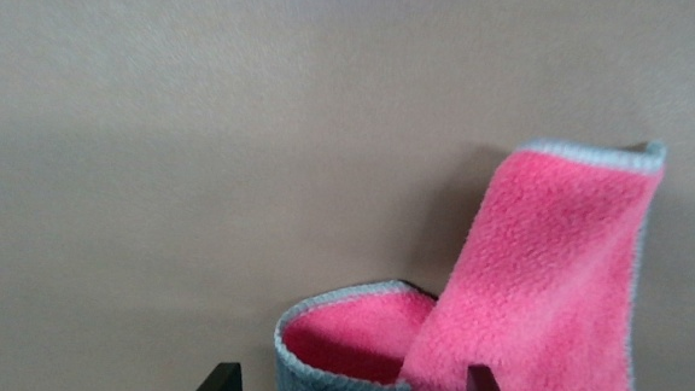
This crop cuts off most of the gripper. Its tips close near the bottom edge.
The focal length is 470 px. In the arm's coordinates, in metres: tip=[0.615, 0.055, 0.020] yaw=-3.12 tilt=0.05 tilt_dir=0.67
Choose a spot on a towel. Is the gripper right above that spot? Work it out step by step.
Towel: pixel (374, 357)
Going straight down, the gripper lands at: (358, 381)
Error right in the picture ≈ 0.004 m
Error up in the picture ≈ -0.001 m
Picture right, in the arm's axes = (cos(yaw), sin(yaw)) = (cos(-3.12), sin(-3.12)) = (-1.000, -0.022)
Picture up, in the arm's axes = (-sin(yaw), cos(yaw)) = (0.022, -1.000)
Move = error right · picture right + error up · picture up = 0.004 · (-1.000, -0.022) + (-0.001) · (0.022, -1.000) = (-0.004, 0.001) m
New position = tip + move = (0.615, 0.055) + (-0.004, 0.001) = (0.611, 0.056) m
Length of the move = √((-0.004)² + 0.001²) = 0.004 m
Lined up (within 0.02 m)? 0.004 < 0.02, so yes
